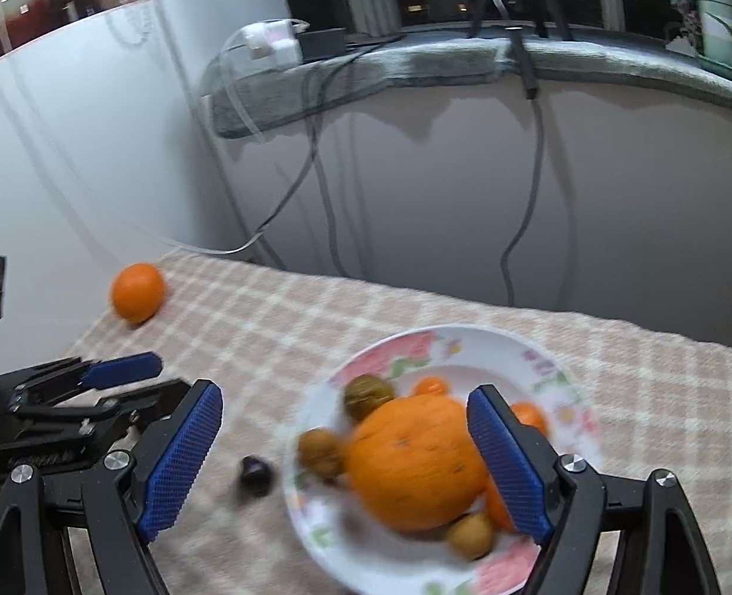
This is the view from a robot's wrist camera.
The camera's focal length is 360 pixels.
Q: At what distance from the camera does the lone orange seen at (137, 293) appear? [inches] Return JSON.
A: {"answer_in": 13.8}
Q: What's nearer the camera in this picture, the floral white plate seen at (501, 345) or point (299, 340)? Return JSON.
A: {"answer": "floral white plate seen at (501, 345)"}
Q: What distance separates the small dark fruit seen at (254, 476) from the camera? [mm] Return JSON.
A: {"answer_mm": 201}
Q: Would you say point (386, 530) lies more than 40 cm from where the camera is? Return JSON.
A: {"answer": false}
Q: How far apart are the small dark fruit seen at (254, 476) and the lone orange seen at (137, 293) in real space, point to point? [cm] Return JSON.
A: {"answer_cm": 26.6}
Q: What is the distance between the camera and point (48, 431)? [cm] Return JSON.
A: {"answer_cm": 10.2}
